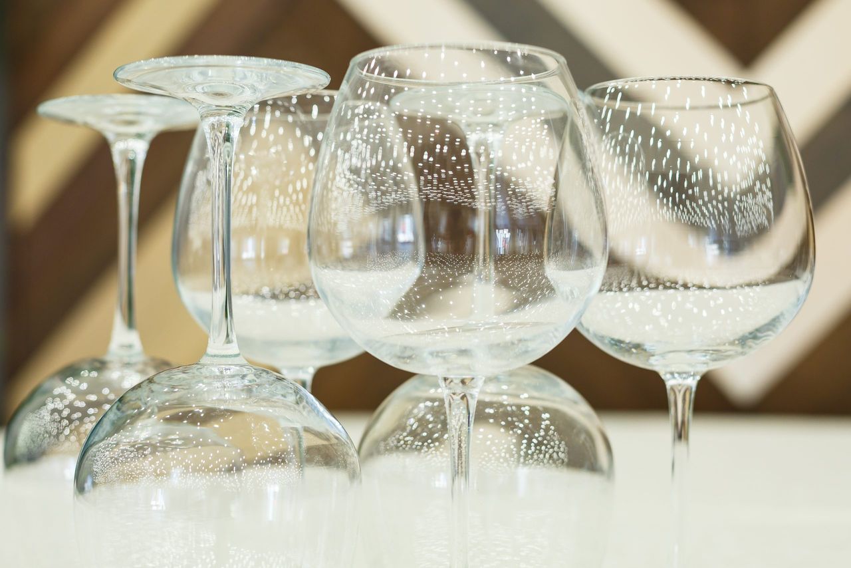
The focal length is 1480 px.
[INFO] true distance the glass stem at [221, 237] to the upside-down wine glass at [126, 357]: 16.4 cm.
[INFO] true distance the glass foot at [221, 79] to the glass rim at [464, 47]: 8.4 cm.
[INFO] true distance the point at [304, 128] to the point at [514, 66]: 15.6 cm.
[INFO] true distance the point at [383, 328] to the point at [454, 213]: 4.7 cm.
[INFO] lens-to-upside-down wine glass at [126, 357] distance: 66.9 cm.
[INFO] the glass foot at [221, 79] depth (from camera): 51.0 cm.
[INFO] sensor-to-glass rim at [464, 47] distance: 49.7 cm.
